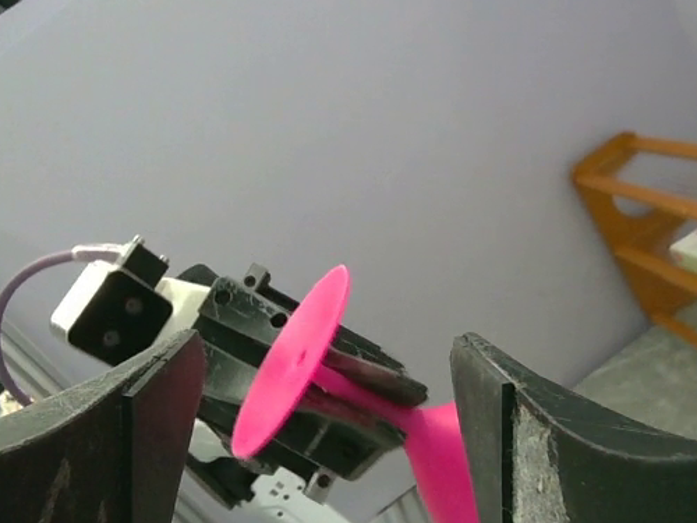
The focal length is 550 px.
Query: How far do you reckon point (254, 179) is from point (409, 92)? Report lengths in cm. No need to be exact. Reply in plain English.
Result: Straight-line distance, point (254, 179) to point (409, 92): 24 centimeters.
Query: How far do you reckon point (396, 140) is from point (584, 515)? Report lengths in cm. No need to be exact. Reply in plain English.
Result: Straight-line distance, point (396, 140) to point (584, 515): 73 centimeters.
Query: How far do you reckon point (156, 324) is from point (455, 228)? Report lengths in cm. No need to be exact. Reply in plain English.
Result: Straight-line distance, point (156, 324) to point (455, 228): 60 centimeters.
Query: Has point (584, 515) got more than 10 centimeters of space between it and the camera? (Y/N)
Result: N
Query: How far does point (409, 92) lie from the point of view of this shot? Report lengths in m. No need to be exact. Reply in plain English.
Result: The camera is separated from point (409, 92) by 0.76 meters.
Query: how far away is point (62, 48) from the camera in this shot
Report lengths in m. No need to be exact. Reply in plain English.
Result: In this image, the depth of point (62, 48) is roughly 0.69 meters.
